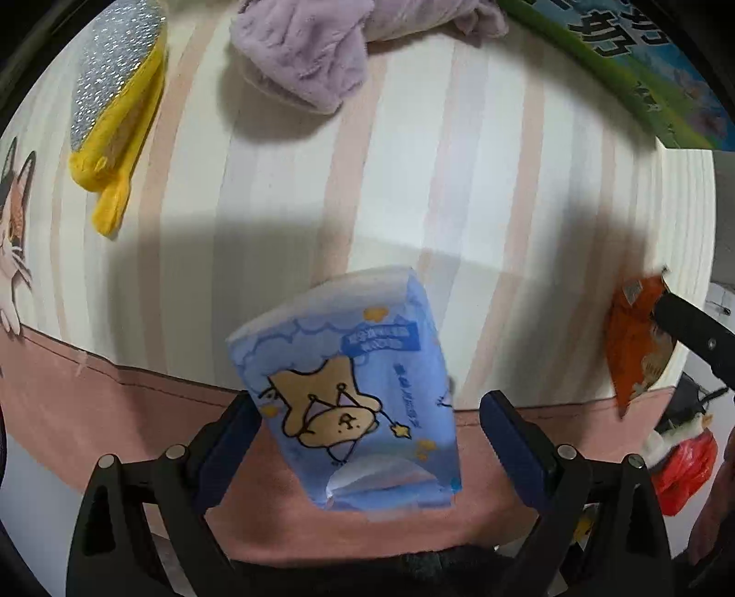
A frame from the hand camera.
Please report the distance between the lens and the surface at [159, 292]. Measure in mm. About 91 millimetres
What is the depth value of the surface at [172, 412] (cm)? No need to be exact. About 11 centimetres
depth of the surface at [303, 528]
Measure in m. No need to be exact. About 0.14 metres
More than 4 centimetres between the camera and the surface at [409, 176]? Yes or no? Yes
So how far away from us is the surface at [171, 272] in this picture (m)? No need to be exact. About 0.09 metres
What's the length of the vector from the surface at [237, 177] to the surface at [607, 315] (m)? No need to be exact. About 0.19 metres
